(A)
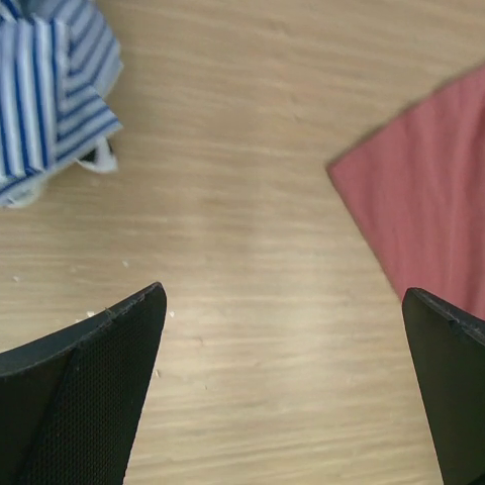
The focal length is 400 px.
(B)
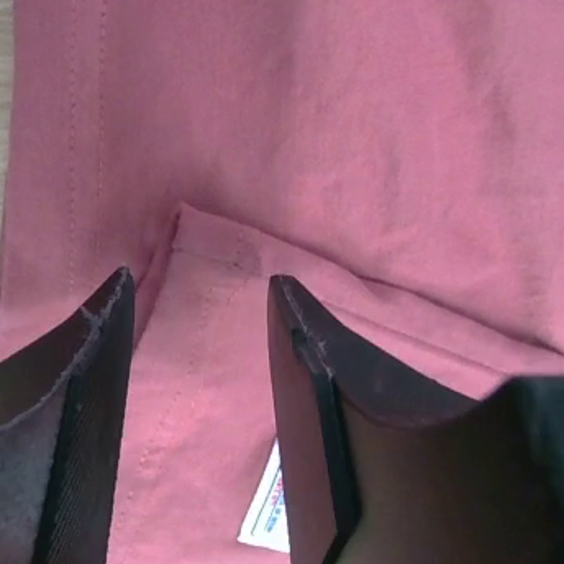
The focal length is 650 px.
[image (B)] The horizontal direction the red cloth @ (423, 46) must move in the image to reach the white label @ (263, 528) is left.
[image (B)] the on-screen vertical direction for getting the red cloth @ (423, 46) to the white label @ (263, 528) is down
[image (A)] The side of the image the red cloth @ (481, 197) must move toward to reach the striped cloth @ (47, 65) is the left.
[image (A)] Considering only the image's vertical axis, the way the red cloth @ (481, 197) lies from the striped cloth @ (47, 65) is down.
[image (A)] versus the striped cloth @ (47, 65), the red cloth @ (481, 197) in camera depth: farther
